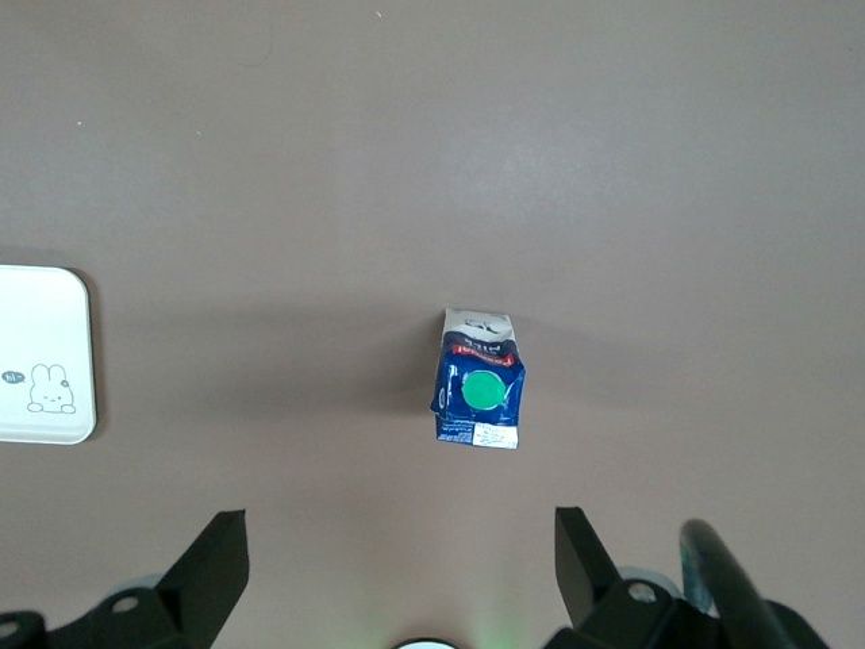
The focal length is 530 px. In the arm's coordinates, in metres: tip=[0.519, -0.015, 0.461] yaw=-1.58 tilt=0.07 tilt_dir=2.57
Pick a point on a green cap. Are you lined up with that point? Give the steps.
Green cap: pixel (484, 391)
Spot straight below the gripper: (437, 308)
Gap right in the image ≈ 0.043 m
Gap up in the image ≈ -0.041 m
Image right, in the arm's axes = (cos(yaw), sin(yaw)) = (cos(-1.58), sin(-1.58)) = (-0.009, -1.000)
Image up, in the arm's axes = (-sin(yaw), cos(yaw)) = (1.000, -0.009)
Move = gap right · image right + gap up · image up = 0.043 · (-0.009, -1.000) + (-0.041) · (1.000, -0.009) = (-0.041, -0.043) m
New position = tip + move = (0.519, -0.015) + (-0.041, -0.043) = (0.478, -0.058) m
Distance to move = √((-0.041)² + (-0.043)²) = 0.059 m
Lined up (within 0.02 m)? 0.059 ≥ 0.02, so no
